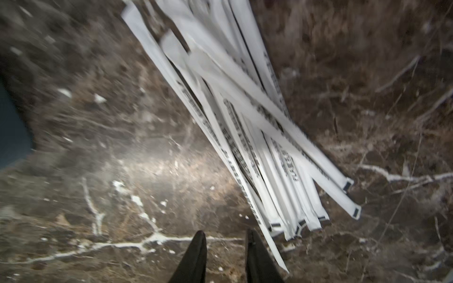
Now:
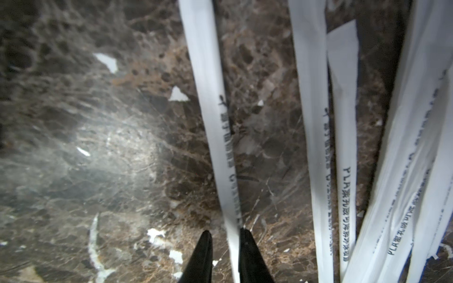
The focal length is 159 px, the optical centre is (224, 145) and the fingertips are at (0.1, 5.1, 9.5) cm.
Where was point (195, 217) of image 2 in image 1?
[136, 169]
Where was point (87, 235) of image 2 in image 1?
[82, 190]
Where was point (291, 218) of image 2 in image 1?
[201, 160]
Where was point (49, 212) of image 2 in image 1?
[61, 177]
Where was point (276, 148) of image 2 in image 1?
[165, 113]
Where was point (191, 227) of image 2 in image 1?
[137, 177]
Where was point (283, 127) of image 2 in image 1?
[162, 100]
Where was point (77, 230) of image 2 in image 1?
[77, 187]
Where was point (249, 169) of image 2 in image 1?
[155, 130]
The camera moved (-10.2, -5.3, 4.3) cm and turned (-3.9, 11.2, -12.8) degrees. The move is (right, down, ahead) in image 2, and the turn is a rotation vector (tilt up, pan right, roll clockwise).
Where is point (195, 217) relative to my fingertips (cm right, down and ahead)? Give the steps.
Match in image 1: (136, 169)
Lens distortion: small
Corrected for the turn = (136, 169) rotated by (3.9, -11.2, 12.8) degrees = (88, 134)
Shift in x = 88 - 195 = -107 px
Pixels from centre = 88 - 224 = -136 px
Depth = (focal length · move right - pixels from centre · move ahead) / shift = (159 · (-10.2) - (-136) · 4.3) / (-107) = (-1621.8 - (-584.8)) / (-107) = -1037 / (-107) = 9.7 cm
Right of the camera ≈ -1.8 cm
Down from the camera ≈ 4.1 cm
Offset = (right, down, depth) - fingertips = (-1.8, 4.1, 9.7) - (0.1, 5.1, 9.5) = (-1.9, -1.0, 0.2) cm
Would closing now pinch that exact spot? maybe
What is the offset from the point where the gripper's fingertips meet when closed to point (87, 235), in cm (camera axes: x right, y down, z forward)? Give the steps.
Match in image 1: (82, 190)
Lens distortion: small
Corrected for the turn = (82, 190) rotated by (3.9, -11.2, 12.8) degrees = (8, 144)
Shift in y = 144 - 235 = -91 px
Pixels from centre = 144 - 145 = -1 px
Depth = (focal length · move down - pixels from centre · move ahead) / shift = (159 · (-5.3) - (-1) · 4.3) / (-91) = (-842.7 - (-4.3)) / (-91) = -838.4 / (-91) = 9.2 cm
Right of the camera ≈ -8.0 cm
Down from the camera ≈ 4.9 cm
Offset = (right, down, depth) - fingertips = (-8.0, 4.9, 9.2) - (0.1, 5.1, 9.5) = (-8.1, -0.2, -0.3) cm
Would closing now pinch that exact spot? no
